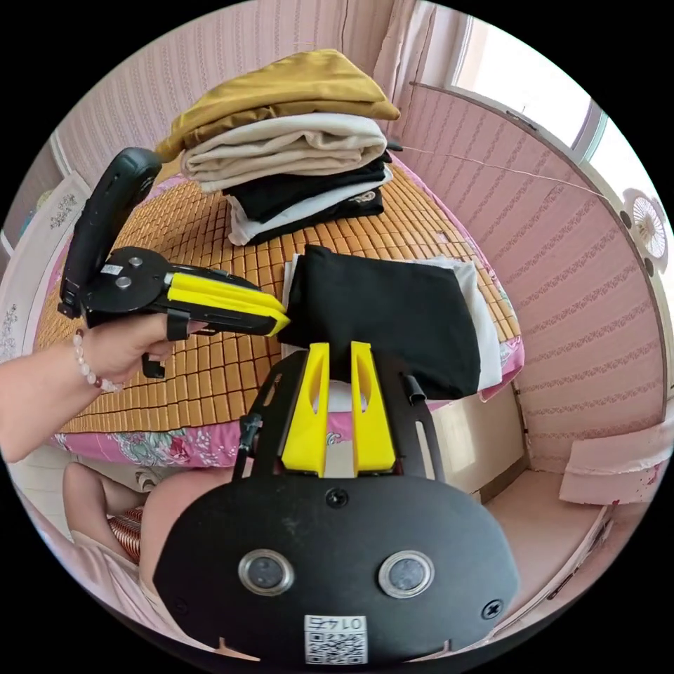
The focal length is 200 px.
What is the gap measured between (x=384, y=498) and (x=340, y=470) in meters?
0.903

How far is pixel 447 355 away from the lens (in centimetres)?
26.9

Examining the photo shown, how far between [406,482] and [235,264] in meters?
0.430

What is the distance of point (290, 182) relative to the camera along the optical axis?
26.5cm

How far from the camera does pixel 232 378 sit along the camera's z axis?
0.931ft

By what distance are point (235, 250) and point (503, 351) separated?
1.982 feet

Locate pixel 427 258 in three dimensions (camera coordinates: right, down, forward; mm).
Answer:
(195, -190, 383)

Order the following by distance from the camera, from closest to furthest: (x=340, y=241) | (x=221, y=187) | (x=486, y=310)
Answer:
(x=221, y=187), (x=486, y=310), (x=340, y=241)

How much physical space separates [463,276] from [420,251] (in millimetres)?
112

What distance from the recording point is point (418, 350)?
264 millimetres

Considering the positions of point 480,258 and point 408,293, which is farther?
point 480,258

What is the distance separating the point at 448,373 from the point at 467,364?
0.040 metres

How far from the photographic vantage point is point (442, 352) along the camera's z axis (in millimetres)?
269

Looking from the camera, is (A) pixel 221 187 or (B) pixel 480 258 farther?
(B) pixel 480 258

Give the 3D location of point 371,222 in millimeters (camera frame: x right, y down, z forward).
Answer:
(78, -290, 411)

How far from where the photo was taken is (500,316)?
0.343 metres

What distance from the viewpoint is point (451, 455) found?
2.675ft

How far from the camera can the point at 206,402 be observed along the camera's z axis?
26.9 centimetres

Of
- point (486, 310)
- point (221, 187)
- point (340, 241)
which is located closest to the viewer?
point (221, 187)

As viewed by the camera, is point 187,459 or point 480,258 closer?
point 187,459

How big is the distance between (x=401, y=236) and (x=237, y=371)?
0.439 metres

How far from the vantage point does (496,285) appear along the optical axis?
1.222 ft

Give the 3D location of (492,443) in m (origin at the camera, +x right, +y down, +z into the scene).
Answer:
(0.882, 0.564, 0.839)
